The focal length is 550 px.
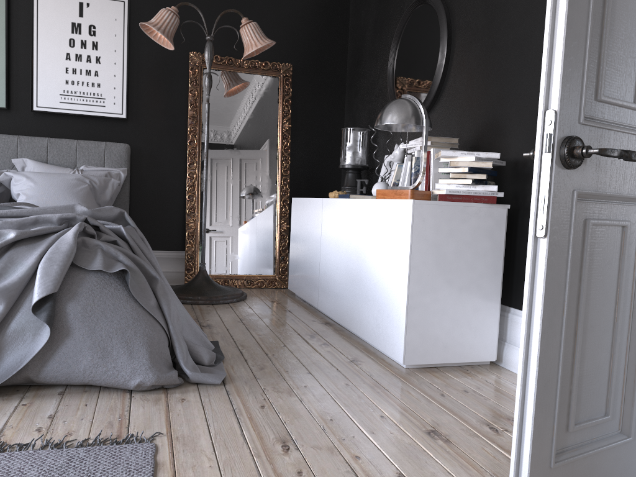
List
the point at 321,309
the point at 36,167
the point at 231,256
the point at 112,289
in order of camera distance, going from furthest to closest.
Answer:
the point at 231,256 → the point at 36,167 → the point at 321,309 → the point at 112,289

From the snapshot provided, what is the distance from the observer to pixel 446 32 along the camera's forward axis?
3.66 meters

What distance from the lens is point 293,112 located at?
5484 mm

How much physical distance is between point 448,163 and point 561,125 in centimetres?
176

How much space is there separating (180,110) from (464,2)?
2783 millimetres

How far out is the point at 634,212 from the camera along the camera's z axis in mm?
1518

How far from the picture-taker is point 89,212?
2873mm

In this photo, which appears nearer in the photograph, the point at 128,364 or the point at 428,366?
the point at 128,364

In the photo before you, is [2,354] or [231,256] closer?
[2,354]

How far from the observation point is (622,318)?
59.8 inches

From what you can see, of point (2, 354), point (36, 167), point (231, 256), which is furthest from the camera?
point (231, 256)

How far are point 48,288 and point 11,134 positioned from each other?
3.11 metres

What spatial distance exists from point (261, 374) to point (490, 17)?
2.44m

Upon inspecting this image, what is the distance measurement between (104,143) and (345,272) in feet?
8.69

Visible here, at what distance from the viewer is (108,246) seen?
2.61 metres

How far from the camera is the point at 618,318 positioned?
1.51 m

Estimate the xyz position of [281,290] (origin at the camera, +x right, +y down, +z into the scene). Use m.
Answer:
(-0.35, 0.39, 5.24)

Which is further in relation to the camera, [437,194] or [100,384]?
[437,194]

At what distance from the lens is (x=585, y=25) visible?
4.24ft

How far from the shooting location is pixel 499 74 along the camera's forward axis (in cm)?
316

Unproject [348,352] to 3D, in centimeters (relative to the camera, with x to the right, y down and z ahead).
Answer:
(18, 59, 316)

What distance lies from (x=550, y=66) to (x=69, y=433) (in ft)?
6.18

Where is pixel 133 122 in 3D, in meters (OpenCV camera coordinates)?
(-1.70, -1.17, 5.05)
